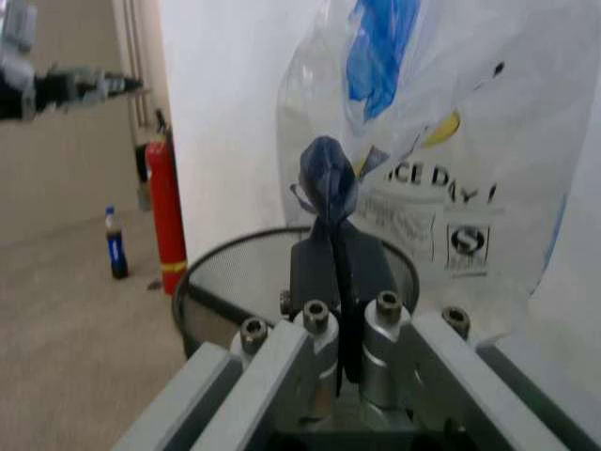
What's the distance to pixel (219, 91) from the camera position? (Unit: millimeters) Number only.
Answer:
863
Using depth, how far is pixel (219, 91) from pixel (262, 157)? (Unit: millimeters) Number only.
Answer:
203
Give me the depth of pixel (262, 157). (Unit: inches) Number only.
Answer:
32
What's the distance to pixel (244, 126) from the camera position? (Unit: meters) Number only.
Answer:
0.83
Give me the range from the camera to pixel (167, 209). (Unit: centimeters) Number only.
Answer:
116
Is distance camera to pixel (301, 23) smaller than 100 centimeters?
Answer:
yes
